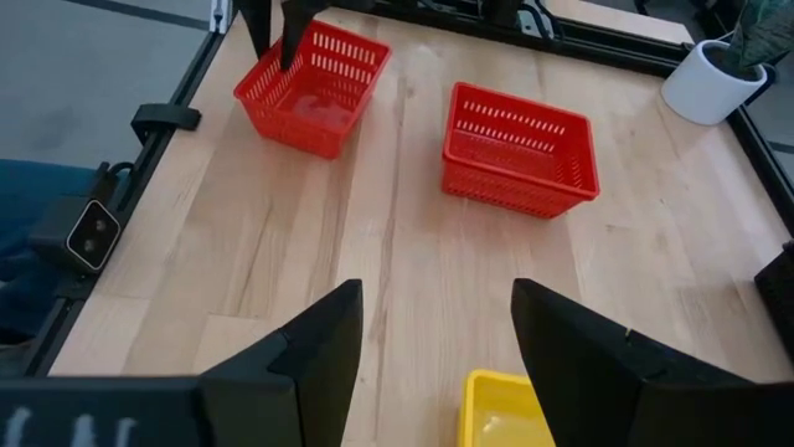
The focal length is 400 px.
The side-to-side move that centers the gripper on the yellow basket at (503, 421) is 6.9 cm to the right.
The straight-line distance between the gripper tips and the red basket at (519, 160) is 38.4 cm.
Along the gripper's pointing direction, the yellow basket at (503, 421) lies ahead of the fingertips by 13.6 cm.
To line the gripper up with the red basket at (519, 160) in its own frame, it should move 12.7 cm to the right and 3.5 cm down.
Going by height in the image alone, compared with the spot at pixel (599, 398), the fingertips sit higher.
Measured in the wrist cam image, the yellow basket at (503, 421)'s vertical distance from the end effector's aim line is 18.8 cm down.
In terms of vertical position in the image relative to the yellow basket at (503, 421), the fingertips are further up.
